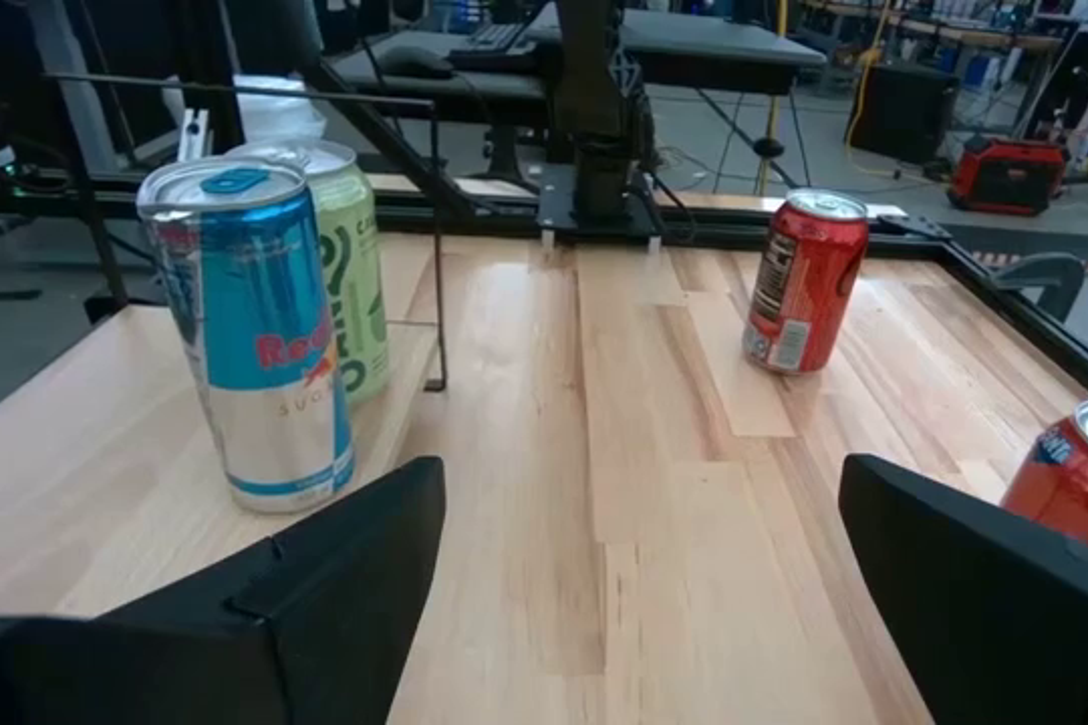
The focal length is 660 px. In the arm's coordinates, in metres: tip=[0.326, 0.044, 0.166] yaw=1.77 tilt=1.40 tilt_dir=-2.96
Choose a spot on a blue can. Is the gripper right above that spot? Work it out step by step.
Blue can: pixel (254, 333)
Where the gripper would land: below the picture
Gap right in the picture ~ -0.122 m
Gap up in the picture ~ 0.113 m
Picture right, in the arm's axes = (cos(yaw), sin(yaw)) = (cos(1.77), sin(1.77)) = (-0.198, 0.980)
Picture up, in the arm's axes = (-sin(yaw), cos(yaw)) = (-0.980, -0.198)
Move = gap right * picture right + gap up * picture up = -0.122 * (-0.198, 0.980) + 0.113 * (-0.980, -0.198) = (-0.087, -0.142) m
Target = tip + move = (0.326, 0.044) + (-0.087, -0.142) = (0.239, -0.098) m
Length of the move = sqrt((-0.087)**2 + (-0.142)**2) = 0.167 m
Lined up (within 0.02 m)? 0.167 >= 0.02, so no
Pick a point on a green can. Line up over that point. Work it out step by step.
Green can: pixel (347, 264)
Where the gripper would land: below the picture
Gap right in the picture ~ -0.115 m
Gap up in the picture ~ 0.192 m
Picture right, in the arm's axes = (cos(yaw), sin(yaw)) = (cos(1.77), sin(1.77)) = (-0.198, 0.980)
Picture up, in the arm's axes = (-sin(yaw), cos(yaw)) = (-0.980, -0.198)
Move = gap right * picture right + gap up * picture up = -0.115 * (-0.198, 0.980) + 0.192 * (-0.980, -0.198) = (-0.165, -0.151) m
Target = tip + move = (0.326, 0.044) + (-0.165, -0.151) = (0.161, -0.107) m
Length of the move = sqrt((-0.165)**2 + (-0.151)**2) = 0.224 m
Lined up before the move (within 0.02 m)? 0.224 >= 0.02, so no
